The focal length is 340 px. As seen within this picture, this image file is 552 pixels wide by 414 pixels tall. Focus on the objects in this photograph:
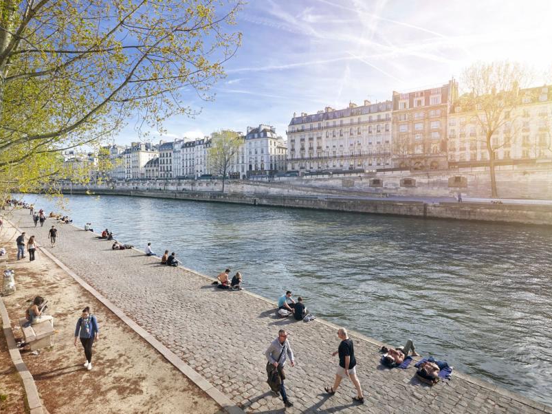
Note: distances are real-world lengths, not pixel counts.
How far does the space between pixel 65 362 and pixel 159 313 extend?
132 inches

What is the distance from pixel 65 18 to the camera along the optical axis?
22.0ft

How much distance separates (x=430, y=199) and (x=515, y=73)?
17399 mm

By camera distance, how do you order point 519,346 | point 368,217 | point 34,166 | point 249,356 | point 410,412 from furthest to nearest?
point 368,217
point 34,166
point 519,346
point 249,356
point 410,412

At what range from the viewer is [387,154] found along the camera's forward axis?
74775 mm

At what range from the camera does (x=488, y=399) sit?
6.95 metres

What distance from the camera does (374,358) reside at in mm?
8630

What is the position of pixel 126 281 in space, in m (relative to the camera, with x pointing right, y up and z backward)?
(-6.59, -3.28, -14.90)

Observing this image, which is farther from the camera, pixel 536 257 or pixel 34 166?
pixel 536 257

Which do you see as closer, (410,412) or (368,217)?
(410,412)

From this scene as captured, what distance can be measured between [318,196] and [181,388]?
5149cm

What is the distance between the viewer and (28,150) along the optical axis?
39.7ft

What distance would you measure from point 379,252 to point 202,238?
1455cm

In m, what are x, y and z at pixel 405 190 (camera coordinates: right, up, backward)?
(20.63, 2.57, -54.26)

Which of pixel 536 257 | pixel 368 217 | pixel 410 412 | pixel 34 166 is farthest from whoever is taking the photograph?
pixel 368 217

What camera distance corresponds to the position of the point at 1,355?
814 centimetres

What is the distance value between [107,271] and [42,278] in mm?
2633

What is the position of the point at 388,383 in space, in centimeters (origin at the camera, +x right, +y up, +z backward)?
(249, -392, -759)

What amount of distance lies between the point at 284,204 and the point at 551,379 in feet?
155

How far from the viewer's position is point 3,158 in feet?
49.2

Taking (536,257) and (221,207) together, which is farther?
(221,207)

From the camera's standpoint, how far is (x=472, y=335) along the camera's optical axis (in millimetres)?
11307

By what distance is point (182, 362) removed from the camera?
8.06m
